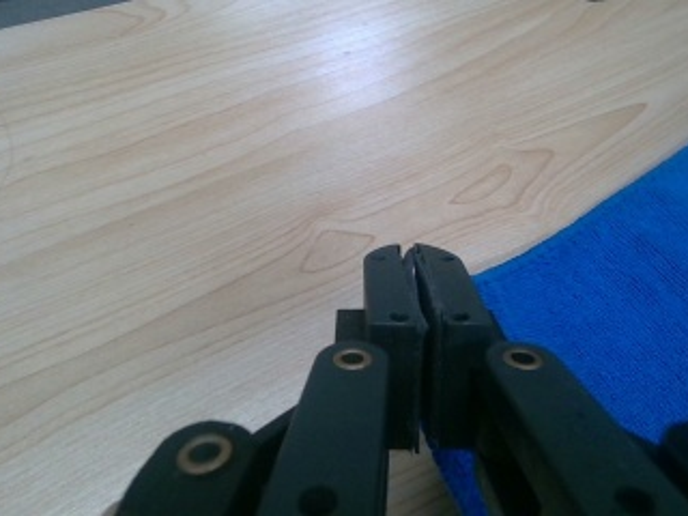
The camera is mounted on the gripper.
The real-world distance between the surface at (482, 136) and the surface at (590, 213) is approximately 58 mm.
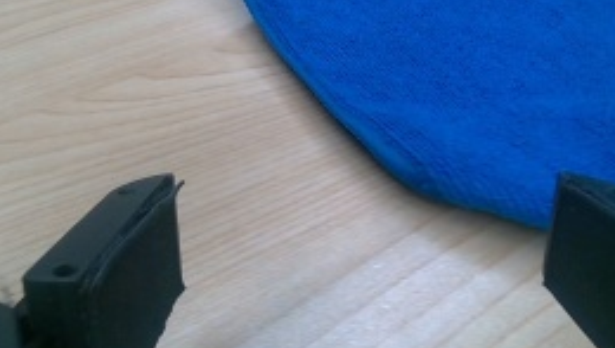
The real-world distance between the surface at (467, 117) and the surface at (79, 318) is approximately 152 mm.
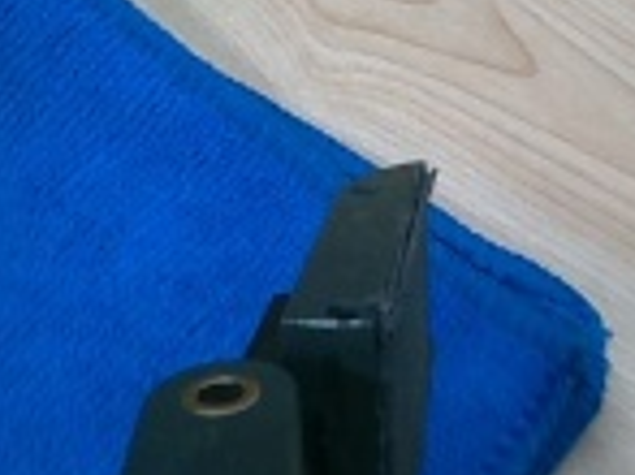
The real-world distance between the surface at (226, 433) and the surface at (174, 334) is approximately 86 mm.
